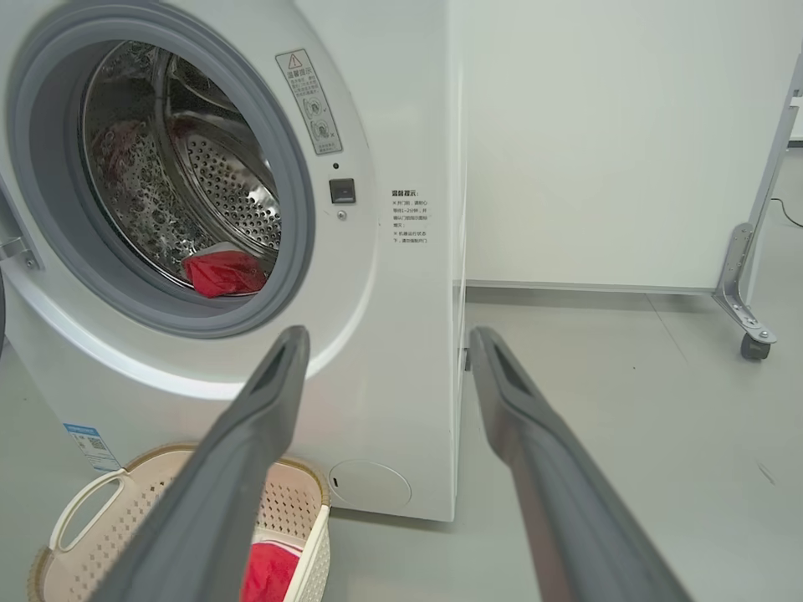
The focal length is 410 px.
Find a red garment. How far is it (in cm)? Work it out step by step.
Position in the image: (226, 272)
Endpoints: (188, 277), (260, 268)
Size in the image = sqrt((260 - 188)**2 + (277 - 268)**2) = 73 px
Real size ~ 9.4 cm
Depth = focal length * real size / size in the image = 410 * 9.4 / 73 = 52.8 cm
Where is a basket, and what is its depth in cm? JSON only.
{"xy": [69, 569], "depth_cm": 39.9}
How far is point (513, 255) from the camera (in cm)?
89.7
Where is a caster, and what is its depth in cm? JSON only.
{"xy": [754, 349], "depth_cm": 72.9}
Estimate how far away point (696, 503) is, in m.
0.515
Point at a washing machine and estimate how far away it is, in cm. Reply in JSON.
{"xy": [89, 139], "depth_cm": 45.2}
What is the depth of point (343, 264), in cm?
36.3
